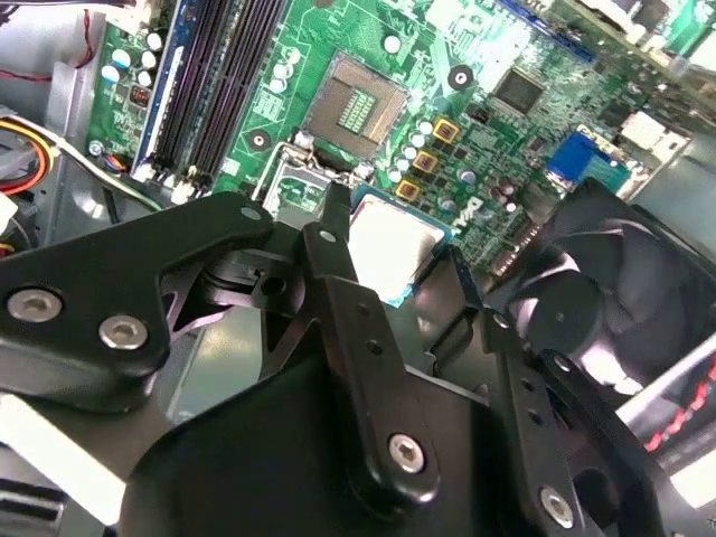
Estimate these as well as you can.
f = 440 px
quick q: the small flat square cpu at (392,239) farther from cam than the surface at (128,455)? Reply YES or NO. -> YES.
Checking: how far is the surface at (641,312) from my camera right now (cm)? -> 14.9
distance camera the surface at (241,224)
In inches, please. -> 4.0
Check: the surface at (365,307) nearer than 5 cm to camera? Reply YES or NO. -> NO.
